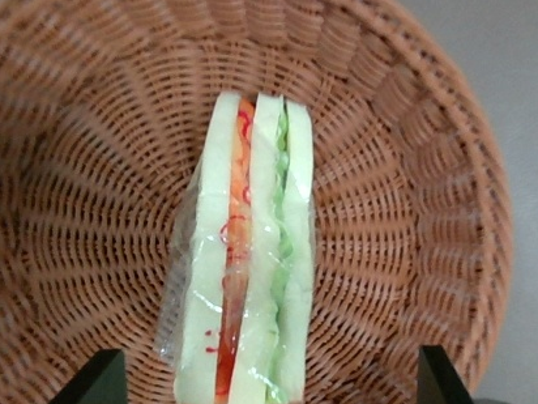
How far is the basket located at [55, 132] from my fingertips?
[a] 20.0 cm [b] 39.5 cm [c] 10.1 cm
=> [a] 20.0 cm
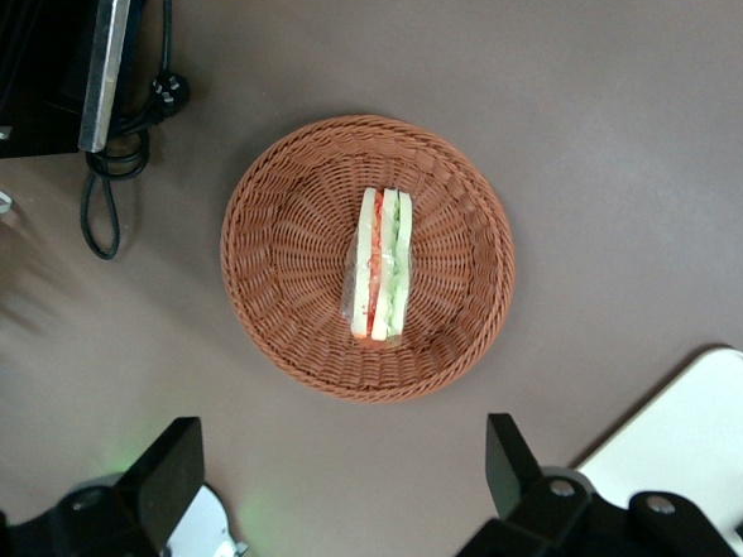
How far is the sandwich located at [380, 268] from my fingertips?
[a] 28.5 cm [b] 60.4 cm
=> [a] 28.5 cm
